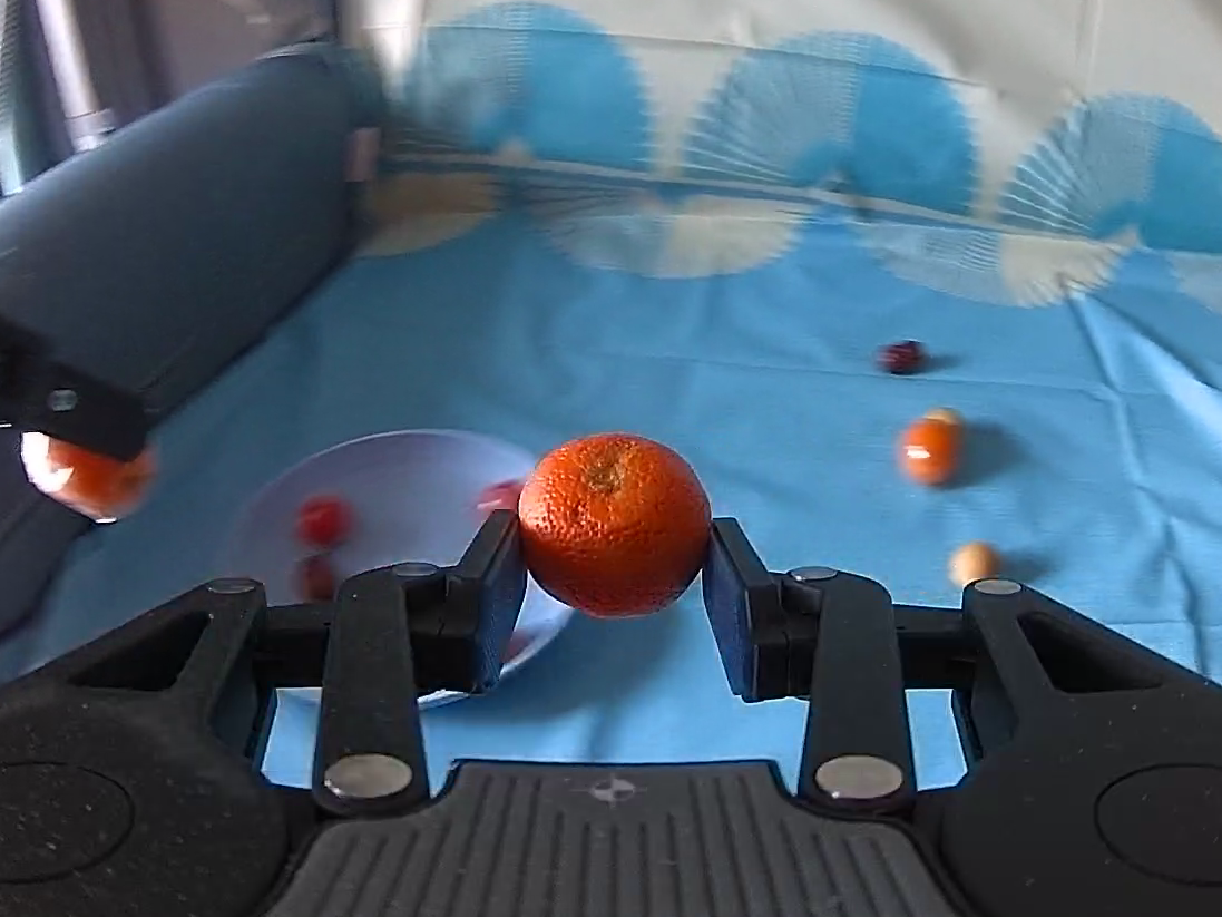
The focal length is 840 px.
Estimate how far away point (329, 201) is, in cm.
74.8
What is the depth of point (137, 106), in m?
1.026
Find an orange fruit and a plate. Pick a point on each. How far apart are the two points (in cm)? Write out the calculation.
Orange fruit: pixel (614, 516), depth: about 13.1 cm
Plate: pixel (410, 486), depth: about 48.0 cm
Difference across the image: about 13.6 cm
Depth difference = 48.0 - 13.1 = 34.9 cm
Total distance = sqrt(difference across the image^2 + depth difference^2) = sqrt(13.6^2 + 34.9^2) = 37.5 cm
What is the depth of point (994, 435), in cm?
51.0
